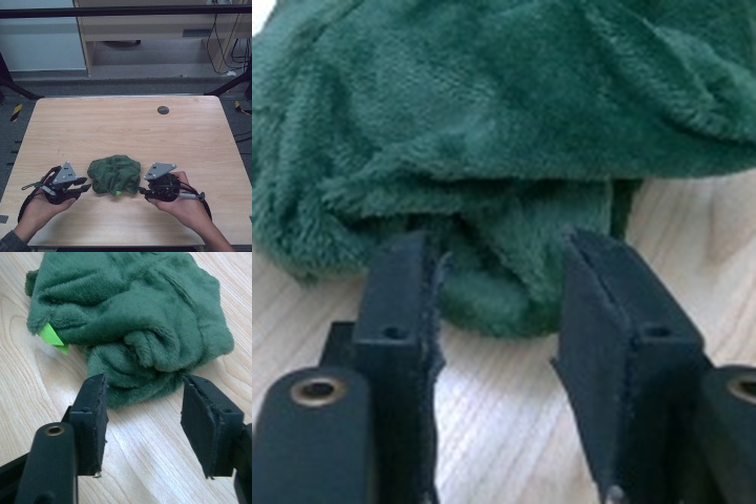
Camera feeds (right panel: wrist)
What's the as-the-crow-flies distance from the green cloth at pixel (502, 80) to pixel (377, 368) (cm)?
8.6
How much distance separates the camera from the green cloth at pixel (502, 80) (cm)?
14.2
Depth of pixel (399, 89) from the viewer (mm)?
144
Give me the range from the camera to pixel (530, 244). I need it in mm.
156
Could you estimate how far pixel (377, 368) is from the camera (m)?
0.074
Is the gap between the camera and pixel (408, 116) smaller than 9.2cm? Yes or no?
no
